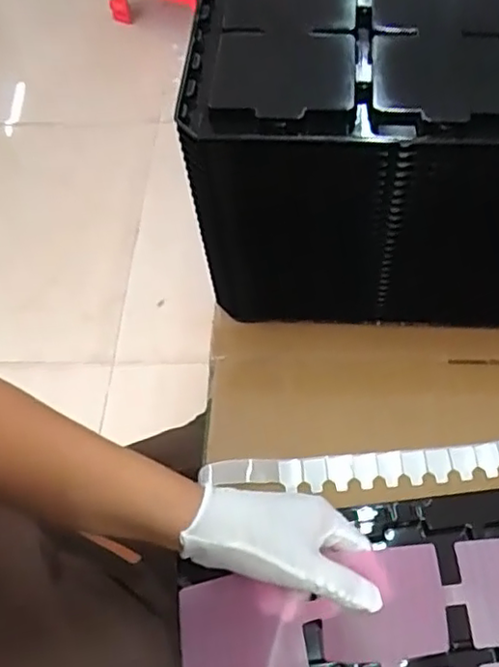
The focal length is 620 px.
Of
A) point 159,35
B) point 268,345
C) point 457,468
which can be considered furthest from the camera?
point 159,35

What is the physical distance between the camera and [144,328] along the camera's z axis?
5.008 ft

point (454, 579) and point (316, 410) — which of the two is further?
point (316, 410)

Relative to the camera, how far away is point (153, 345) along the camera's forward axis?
1498 mm

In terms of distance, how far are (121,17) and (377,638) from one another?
218.6 cm

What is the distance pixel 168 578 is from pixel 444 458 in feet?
0.81

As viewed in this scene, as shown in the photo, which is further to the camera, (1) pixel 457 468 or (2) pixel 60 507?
(1) pixel 457 468

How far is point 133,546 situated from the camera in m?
0.52

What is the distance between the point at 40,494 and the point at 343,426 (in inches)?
9.62

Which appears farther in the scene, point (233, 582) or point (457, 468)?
point (457, 468)

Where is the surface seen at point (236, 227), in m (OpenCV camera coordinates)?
(-0.008, -0.080, 0.498)

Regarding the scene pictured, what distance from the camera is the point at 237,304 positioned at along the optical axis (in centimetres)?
56.9

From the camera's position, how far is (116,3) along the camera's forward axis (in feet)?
7.01

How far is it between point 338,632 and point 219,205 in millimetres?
315

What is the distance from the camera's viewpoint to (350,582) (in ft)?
1.21

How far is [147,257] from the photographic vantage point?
166.9 cm

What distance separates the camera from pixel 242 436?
52.8 centimetres

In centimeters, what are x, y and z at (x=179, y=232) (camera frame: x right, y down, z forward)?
(-17.6, -25.5, 169.6)

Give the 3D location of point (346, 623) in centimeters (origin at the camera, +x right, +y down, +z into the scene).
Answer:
(6.5, 19.3, 39.5)

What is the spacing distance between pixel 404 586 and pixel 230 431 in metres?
0.19

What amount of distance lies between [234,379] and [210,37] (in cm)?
26.6

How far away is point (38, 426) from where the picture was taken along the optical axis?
41.2 cm

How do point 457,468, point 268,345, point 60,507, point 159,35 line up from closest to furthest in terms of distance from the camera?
point 60,507
point 457,468
point 268,345
point 159,35
